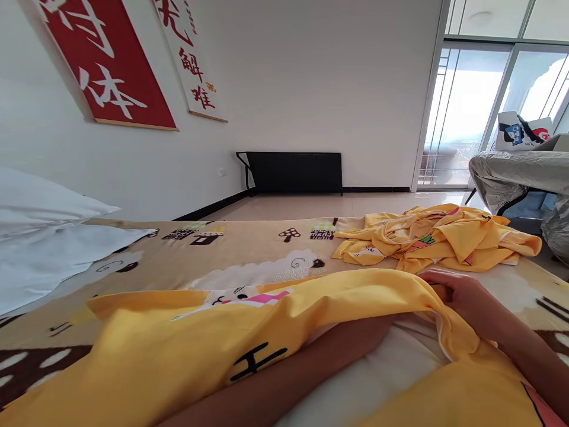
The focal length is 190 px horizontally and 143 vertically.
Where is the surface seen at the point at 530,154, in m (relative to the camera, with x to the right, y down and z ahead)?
(1.230, -0.417, 0.600)

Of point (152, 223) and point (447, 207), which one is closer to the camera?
point (447, 207)

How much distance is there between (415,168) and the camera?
2122 millimetres

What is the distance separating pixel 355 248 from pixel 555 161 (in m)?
1.042

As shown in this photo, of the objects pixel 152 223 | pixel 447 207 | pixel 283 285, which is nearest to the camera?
pixel 283 285

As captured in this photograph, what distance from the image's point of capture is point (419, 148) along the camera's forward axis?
6.383 feet

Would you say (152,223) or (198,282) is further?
(152,223)

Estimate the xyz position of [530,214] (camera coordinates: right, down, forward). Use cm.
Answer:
(224.1, 1.5, 110.3)

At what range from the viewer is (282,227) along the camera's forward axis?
35.43 inches

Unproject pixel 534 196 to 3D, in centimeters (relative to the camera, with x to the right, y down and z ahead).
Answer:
(215.2, -20.2, 102.9)

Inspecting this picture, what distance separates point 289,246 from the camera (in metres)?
0.721

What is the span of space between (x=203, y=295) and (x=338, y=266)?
0.308 m

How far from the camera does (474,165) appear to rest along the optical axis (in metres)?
1.007

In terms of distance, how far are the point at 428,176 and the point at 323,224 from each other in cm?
277.0

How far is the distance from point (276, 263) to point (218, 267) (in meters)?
0.166

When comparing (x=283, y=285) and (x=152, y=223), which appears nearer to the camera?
(x=283, y=285)

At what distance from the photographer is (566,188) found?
444mm

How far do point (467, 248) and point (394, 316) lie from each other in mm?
415

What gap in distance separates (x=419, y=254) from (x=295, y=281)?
13.85 inches

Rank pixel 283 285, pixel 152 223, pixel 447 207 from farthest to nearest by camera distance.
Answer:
pixel 152 223, pixel 447 207, pixel 283 285

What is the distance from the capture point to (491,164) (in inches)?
33.54

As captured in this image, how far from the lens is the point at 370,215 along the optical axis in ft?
2.697

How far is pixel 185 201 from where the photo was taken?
2047mm
